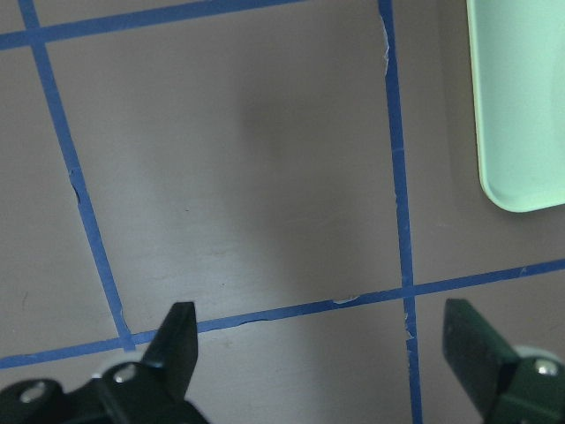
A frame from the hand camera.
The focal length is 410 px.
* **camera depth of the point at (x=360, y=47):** 0.295 m
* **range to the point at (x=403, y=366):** 0.369 m
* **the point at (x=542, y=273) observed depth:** 0.354 m
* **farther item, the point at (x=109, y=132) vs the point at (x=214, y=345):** the point at (x=214, y=345)
